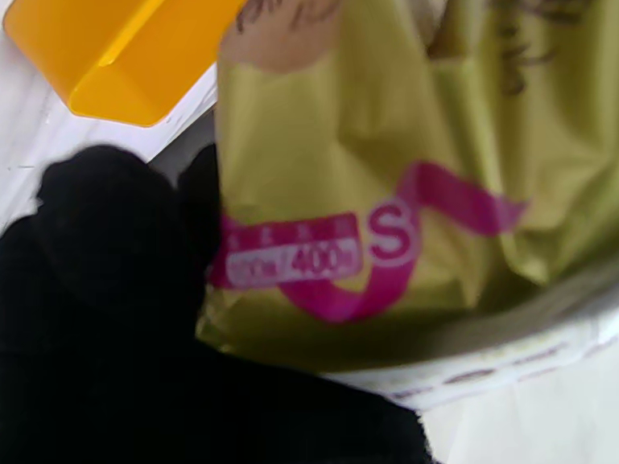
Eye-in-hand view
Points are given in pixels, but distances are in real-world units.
(1) Calculate the distance from the spot at (360, 434) to the spot at (247, 182). Round it.
Solution: About 0.04 m.
(2) In this photo, does the spot at (174, 38) lie less than 0.5 m from the point the shot was taken from? (Y/N)
Solution: Y.
(3) What distance separates the spot at (360, 434) from the camera? Round it.
Solution: It's roughly 0.07 m from the lens.
(4) Q: distance between the spot at (427, 261) and the spot at (174, 38)? Round it.
Solution: Close to 0.31 m.
(5) how far away is the spot at (247, 182) from the camera in this shot
Round it.
Solution: It's roughly 0.07 m from the lens.
(6) Along the viewing direction, how far away is the spot at (254, 287)? Round it.
Solution: I'd estimate 0.07 m.
(7) How much distance separates the camera from the spot at (375, 388)? Round it.
Solution: The spot at (375, 388) sits about 0.08 m away.
(8) how far away is the spot at (427, 261) from the camera in this shot
Round it.
Solution: Depth: 0.06 m.
